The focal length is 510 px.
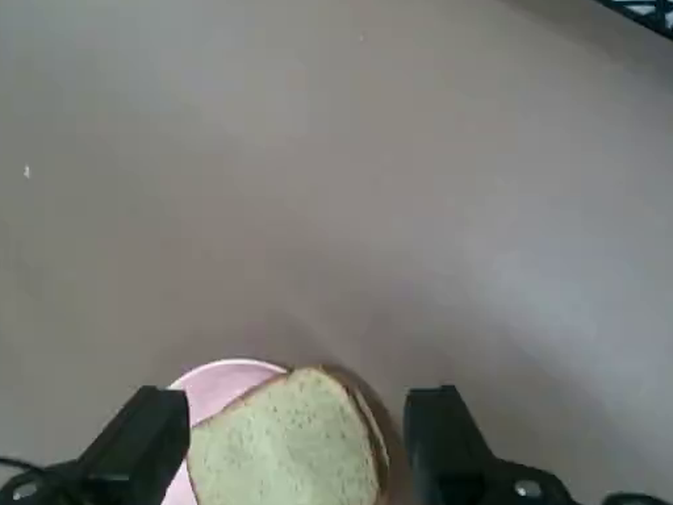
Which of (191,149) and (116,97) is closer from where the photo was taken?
(191,149)

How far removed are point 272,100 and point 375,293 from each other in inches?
7.39

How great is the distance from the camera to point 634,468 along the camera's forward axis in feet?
0.983

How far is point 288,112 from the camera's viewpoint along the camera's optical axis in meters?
0.421

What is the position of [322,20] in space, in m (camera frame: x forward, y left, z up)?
(0.424, 0.012, 0.196)

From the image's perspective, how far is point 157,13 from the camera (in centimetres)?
49.1

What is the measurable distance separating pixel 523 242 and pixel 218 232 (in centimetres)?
24.0

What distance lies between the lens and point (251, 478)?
0.330m

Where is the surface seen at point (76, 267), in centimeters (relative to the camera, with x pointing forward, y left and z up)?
(47.6, 24.5, -1.4)

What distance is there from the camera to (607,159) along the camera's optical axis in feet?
1.086

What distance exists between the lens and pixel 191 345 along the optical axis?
0.418 metres

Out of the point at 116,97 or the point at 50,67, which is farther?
the point at 50,67

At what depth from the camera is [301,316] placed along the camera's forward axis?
0.388 meters

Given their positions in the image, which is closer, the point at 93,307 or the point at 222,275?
the point at 222,275

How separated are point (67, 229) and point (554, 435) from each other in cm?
45.2

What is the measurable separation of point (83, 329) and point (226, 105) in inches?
9.49

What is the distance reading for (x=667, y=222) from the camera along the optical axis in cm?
31.4
